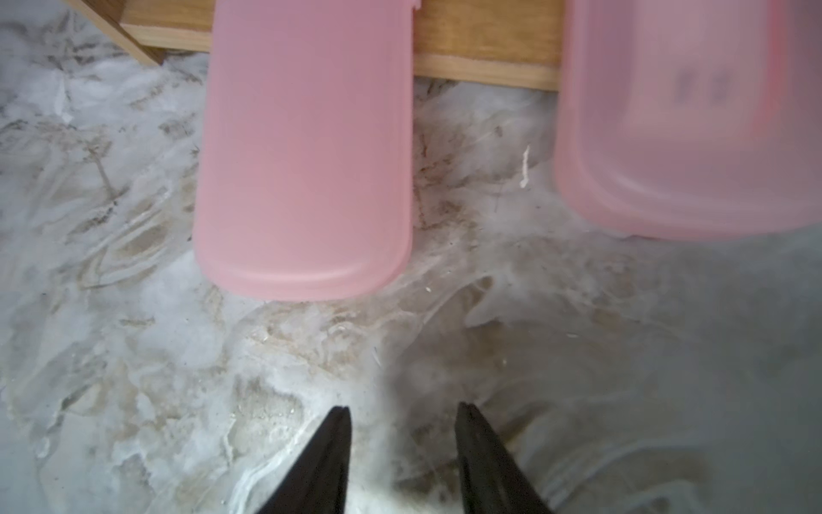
Is the translucent pink pencil case at [304, 209] sitting left or right of the fingertips?
left
Give the along-axis distance from the fingertip plane to the translucent pink pencil case at [304, 209]. (in cm) Number only.
2.6
